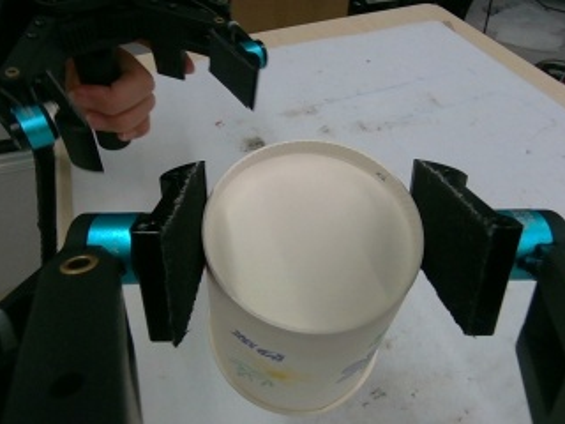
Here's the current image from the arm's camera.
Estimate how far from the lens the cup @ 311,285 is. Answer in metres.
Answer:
Somewhere near 0.083 m.
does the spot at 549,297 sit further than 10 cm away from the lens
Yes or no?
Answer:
no
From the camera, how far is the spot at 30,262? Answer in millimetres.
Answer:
1005 mm or so.
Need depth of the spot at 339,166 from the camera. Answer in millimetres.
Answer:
That's 98 mm.
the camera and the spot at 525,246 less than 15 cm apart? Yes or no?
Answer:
yes
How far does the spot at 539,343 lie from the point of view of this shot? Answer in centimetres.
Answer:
Somewhere near 7.1 cm.
